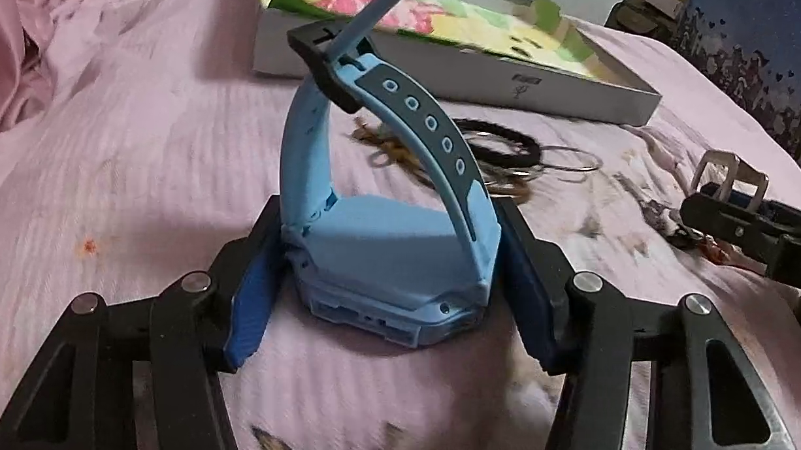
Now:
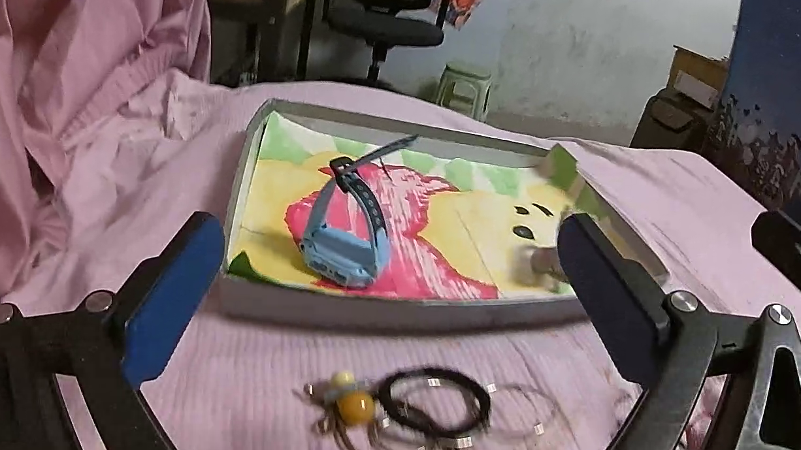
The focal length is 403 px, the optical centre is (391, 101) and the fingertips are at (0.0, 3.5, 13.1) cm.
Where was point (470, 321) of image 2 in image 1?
[497, 95]
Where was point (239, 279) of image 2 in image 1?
[280, 19]
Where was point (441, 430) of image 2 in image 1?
[500, 156]
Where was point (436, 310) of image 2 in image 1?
[470, 63]
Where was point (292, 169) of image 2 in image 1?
out of view
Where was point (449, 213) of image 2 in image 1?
[451, 27]
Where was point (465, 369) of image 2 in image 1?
[504, 124]
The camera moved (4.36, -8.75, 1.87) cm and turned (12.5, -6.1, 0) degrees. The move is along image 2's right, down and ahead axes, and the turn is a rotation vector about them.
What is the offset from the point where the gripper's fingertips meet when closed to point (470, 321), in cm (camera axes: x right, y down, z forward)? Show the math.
Match in image 1: (497, 95)
Lens distortion: too large to triangulate
Estimated depth ~ 21.3 cm
Right of the camera ~ 4.7 cm
Down from the camera ~ 13.2 cm
Offset = (right, down, depth) - fingertips = (4.7, 13.2, 21.3) - (0.0, 3.5, 13.1) = (4.7, 9.7, 8.2) cm
Would closing now pinch that exact spot? no
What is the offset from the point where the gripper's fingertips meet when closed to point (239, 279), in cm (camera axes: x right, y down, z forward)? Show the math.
Match in image 1: (280, 19)
Lens distortion: too large to triangulate
Estimated depth ~ 17.8 cm
Right of the camera ~ -7.7 cm
Down from the camera ~ 9.0 cm
Offset = (right, down, depth) - fingertips = (-7.7, 9.0, 17.8) - (0.0, 3.5, 13.1) = (-7.7, 5.5, 4.7) cm
Would closing now pinch that exact spot? no
